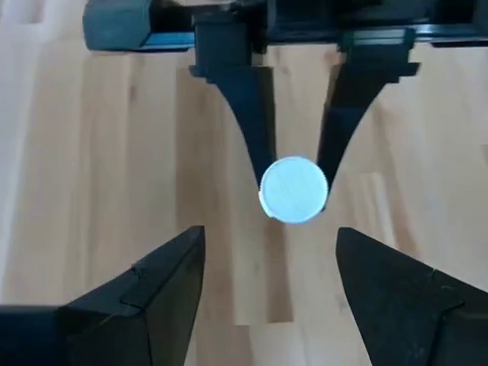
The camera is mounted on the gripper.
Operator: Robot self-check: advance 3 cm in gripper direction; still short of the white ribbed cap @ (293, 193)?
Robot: nope
